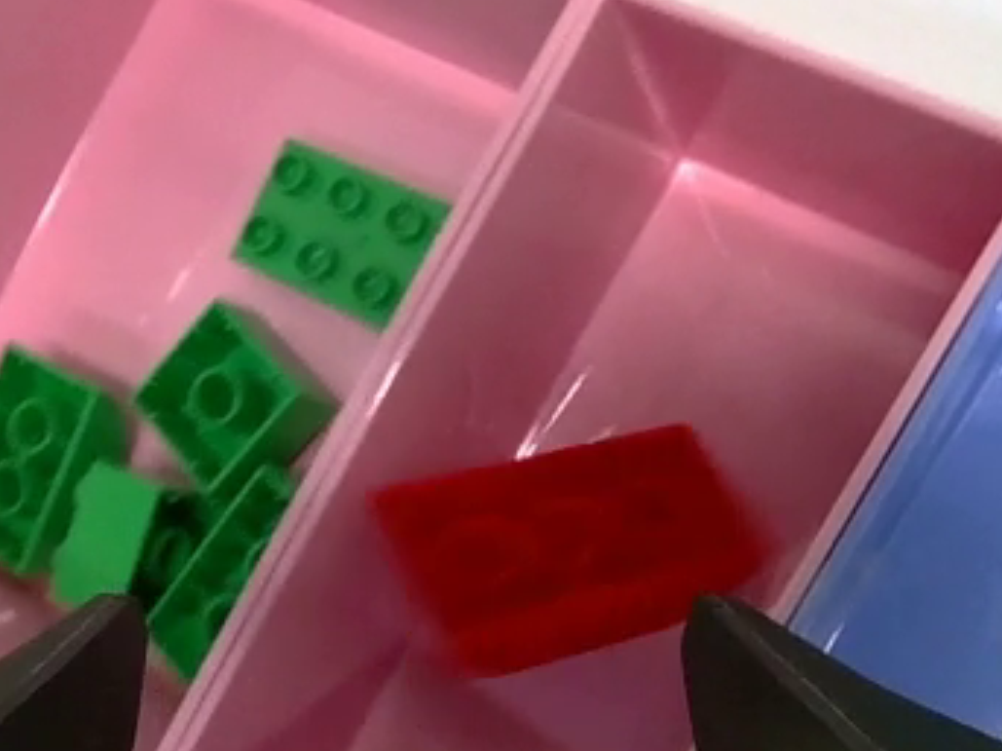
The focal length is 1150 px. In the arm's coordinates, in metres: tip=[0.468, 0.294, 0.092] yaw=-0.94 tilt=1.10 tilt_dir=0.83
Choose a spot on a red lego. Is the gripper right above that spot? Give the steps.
Red lego: pixel (544, 559)
Spot straight below the gripper: (508, 640)
Error right in the picture ~ 0.004 m
Error up in the picture ~ 0.014 m
Picture right, in the arm's axes = (cos(yaw), sin(yaw)) = (cos(-0.94), sin(-0.94)) = (0.590, -0.808)
Picture up, in the arm's axes = (-sin(yaw), cos(yaw)) = (0.808, 0.590)
Move = error right * picture right + error up * picture up = 0.004 * (0.590, -0.808) + 0.014 * (0.808, 0.590) = (0.014, 0.005) m
Goal = tip + move = (0.468, 0.294) + (0.014, 0.005) = (0.482, 0.299) m
Distance to move = sqrt(0.014**2 + 0.005**2) = 0.015 m
Lined up (within 0.02 m)? 0.015 < 0.02, so yes
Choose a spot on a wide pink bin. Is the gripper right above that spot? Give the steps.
Wide pink bin: pixel (734, 238)
Spot straight below the gripper: (508, 640)
Error right in the picture ~ 0.035 m
Error up in the picture ~ 0.085 m
Picture right, in the arm's axes = (cos(yaw), sin(yaw)) = (cos(-0.94), sin(-0.94)) = (0.590, -0.808)
Picture up, in the arm's axes = (-sin(yaw), cos(yaw)) = (0.808, 0.590)
Move = error right * picture right + error up * picture up = 0.035 * (0.590, -0.808) + 0.085 * (0.808, 0.590) = (0.089, 0.022) m
Goal = tip + move = (0.468, 0.294) + (0.089, 0.022) = (0.557, 0.316) m
Distance to move = sqrt(0.089**2 + 0.022**2) = 0.092 m
Lined up (within 0.02 m)? 0.092 >= 0.02, so no
